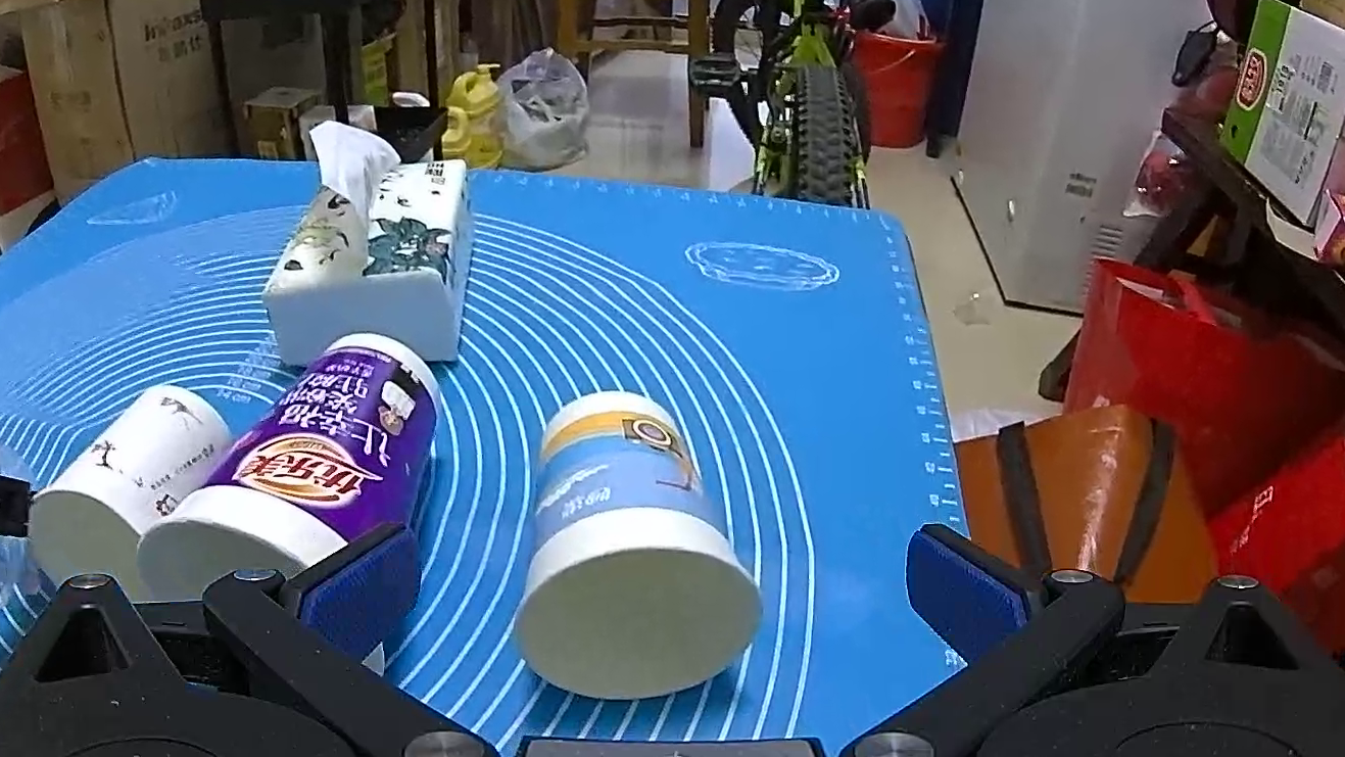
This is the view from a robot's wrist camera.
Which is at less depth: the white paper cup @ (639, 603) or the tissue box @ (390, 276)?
The white paper cup
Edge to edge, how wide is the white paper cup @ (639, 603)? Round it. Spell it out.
Two inches
